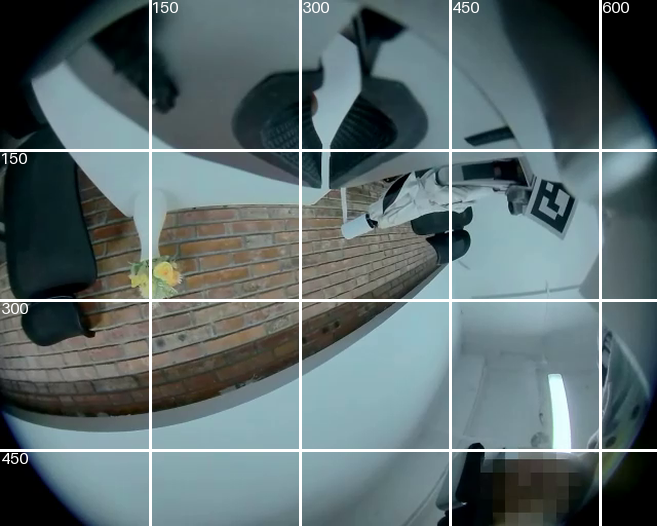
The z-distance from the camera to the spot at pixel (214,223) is 509 millimetres.
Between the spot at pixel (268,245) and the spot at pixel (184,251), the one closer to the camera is the spot at pixel (184,251).
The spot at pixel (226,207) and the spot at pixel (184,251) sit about 231 millimetres from each other.
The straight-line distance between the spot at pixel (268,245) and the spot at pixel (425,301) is 1293 millimetres.
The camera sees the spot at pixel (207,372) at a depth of 409 millimetres.
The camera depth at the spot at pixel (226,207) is 539 millimetres.
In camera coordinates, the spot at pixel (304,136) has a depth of 82 millimetres.
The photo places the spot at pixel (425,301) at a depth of 1187 millimetres.
